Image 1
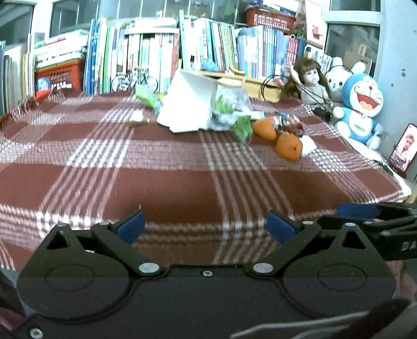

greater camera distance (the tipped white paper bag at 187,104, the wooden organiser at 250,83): The wooden organiser.
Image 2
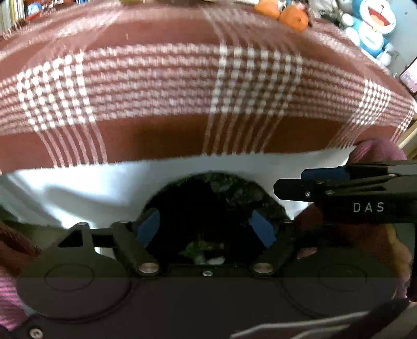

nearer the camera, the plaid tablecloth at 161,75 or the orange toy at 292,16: The plaid tablecloth.
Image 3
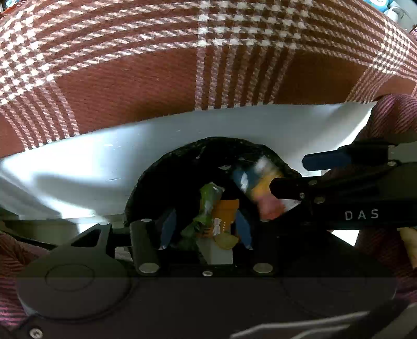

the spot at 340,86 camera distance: 182mm.
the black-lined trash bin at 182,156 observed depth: 316mm.
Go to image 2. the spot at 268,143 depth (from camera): 254mm.
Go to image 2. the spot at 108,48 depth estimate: 130mm.
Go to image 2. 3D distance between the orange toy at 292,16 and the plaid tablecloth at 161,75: 244mm.
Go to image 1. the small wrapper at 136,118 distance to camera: 358mm.
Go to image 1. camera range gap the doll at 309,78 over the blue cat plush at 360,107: 141mm.
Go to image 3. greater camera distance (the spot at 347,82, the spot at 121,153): The spot at 121,153.
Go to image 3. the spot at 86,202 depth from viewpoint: 467mm.
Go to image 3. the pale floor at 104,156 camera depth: 312mm.
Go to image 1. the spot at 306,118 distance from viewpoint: 567mm.
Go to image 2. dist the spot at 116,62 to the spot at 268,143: 207mm.
